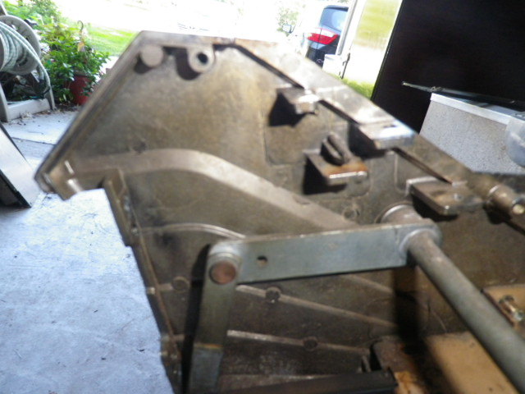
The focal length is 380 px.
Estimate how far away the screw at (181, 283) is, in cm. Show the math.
Edge pixels: (171, 284), (189, 284)
True span ≈ 2.2 cm
Apparent span = 189 - 171 = 18 px
Depth = focal length × true span / apparent span = 380 × 2.2 / 18 = 46.4 cm
